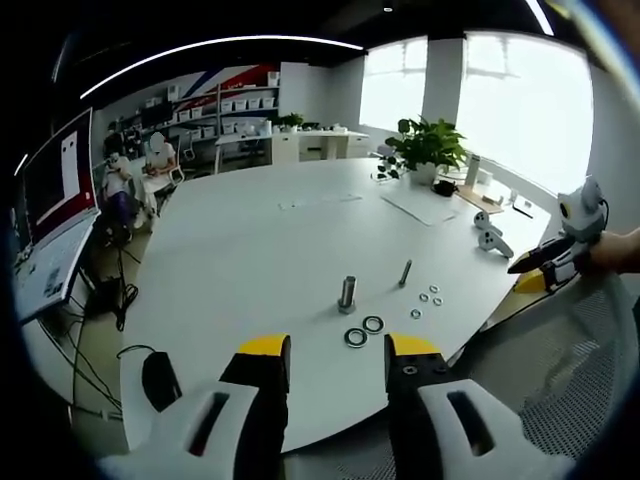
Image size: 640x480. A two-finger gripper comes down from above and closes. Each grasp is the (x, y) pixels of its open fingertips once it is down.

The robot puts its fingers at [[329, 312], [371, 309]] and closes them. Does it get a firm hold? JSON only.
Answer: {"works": false, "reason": "misses"}

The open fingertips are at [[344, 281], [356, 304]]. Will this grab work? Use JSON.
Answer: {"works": true}

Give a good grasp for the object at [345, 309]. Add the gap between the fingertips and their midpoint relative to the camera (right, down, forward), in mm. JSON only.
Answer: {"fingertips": [[330, 292], [364, 291]], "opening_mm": 56, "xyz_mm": [21, 79, 332]}

